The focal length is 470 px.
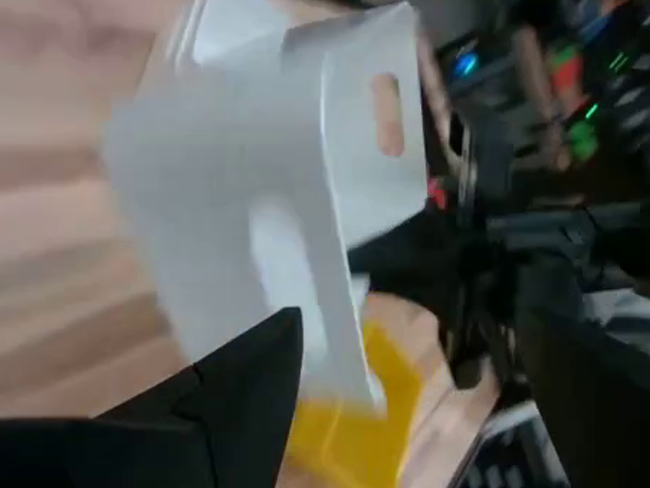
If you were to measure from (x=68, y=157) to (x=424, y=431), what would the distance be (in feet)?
1.774

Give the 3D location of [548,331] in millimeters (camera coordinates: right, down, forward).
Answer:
(44, 17, 87)

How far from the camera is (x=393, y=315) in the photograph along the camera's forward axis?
25.34 inches

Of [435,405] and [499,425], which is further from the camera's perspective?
[499,425]

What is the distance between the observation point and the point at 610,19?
3.709 m

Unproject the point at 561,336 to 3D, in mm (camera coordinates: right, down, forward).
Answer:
(44, 17, 83)

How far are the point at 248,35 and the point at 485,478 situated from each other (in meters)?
0.927

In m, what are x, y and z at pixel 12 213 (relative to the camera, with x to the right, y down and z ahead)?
(-0.210, -0.020, 0.334)

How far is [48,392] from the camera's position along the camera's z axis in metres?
0.326

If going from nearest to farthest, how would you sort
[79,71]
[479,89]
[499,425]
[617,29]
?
[79,71] → [499,425] → [479,89] → [617,29]

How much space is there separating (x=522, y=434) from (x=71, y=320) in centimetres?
82.9

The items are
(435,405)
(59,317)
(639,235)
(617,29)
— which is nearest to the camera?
(639,235)

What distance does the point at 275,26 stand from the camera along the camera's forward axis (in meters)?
0.406

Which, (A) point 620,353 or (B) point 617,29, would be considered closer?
(A) point 620,353

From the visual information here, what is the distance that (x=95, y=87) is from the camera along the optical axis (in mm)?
397

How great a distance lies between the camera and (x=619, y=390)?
0.214 feet

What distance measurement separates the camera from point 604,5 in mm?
3683

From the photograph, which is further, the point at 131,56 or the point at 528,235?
the point at 131,56

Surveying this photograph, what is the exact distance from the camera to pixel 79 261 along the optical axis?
0.359 m

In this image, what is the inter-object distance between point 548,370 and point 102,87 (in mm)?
417

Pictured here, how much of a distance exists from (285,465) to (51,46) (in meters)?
0.411

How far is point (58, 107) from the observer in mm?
372

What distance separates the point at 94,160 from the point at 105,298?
0.359 ft
